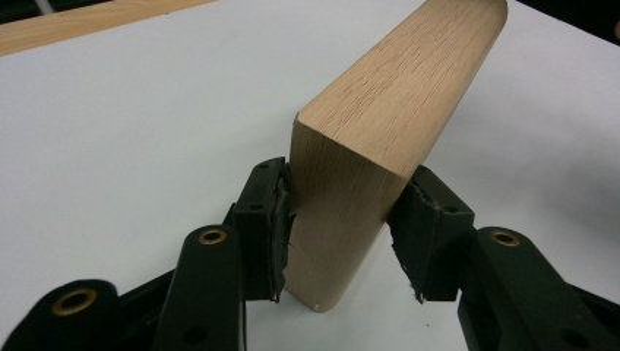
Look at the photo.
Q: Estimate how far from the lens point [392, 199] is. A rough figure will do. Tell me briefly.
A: Looks like 8 cm.
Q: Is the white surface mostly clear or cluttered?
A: The white surface is mostly clear.
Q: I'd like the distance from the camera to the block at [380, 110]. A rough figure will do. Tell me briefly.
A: The block at [380, 110] sits about 8 cm away.
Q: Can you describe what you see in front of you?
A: I see a light wooden block with rounded edges between my two dark gripper fingers. Beneath it is a plain white surface, with a strip of wood along the top left edge and something dark in the top right corner.
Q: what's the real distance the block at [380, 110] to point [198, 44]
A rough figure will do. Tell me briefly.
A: Around 27 cm.
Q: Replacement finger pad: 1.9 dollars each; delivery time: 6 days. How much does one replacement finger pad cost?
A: 1.9 dollars
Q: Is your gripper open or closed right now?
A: My gripper is partly open, with its two fingers closed around a wooden block.
